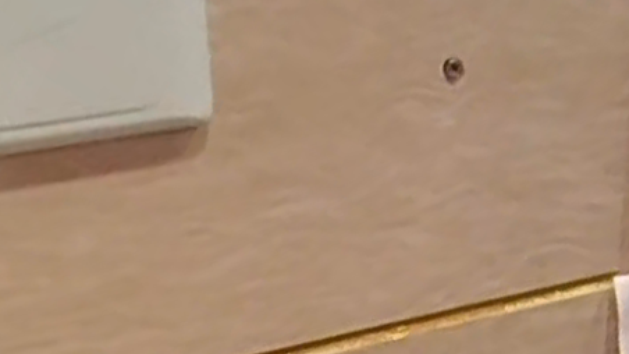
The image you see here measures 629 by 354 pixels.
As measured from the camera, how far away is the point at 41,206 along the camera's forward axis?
32.5cm

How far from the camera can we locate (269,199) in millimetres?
351

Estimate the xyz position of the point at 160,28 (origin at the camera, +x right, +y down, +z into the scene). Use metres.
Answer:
(-0.047, -0.046, 0.312)

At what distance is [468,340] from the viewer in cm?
40.3

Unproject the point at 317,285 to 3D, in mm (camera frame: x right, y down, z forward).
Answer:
(2, 39, 370)

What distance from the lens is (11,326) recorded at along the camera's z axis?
334mm

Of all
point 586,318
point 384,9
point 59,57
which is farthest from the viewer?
point 586,318

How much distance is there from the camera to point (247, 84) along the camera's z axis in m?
0.34

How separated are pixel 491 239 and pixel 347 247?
0.06m

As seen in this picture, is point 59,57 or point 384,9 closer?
point 59,57

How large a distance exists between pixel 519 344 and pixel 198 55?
190 mm

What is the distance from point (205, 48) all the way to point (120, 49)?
0.03m

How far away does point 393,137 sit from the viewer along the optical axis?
36.0 centimetres

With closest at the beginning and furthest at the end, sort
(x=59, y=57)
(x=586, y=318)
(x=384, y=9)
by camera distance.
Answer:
1. (x=59, y=57)
2. (x=384, y=9)
3. (x=586, y=318)

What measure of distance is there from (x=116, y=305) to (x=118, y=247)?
2.1 centimetres

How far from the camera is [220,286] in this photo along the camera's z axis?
0.36 m

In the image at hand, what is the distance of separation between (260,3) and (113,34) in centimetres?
4.8

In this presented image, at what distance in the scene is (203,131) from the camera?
332mm

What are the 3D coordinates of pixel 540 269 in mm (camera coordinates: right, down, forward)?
(93, 38, 404)

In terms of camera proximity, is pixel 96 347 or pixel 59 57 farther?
pixel 96 347

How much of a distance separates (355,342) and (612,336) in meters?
0.12

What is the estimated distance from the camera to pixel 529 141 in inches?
14.98
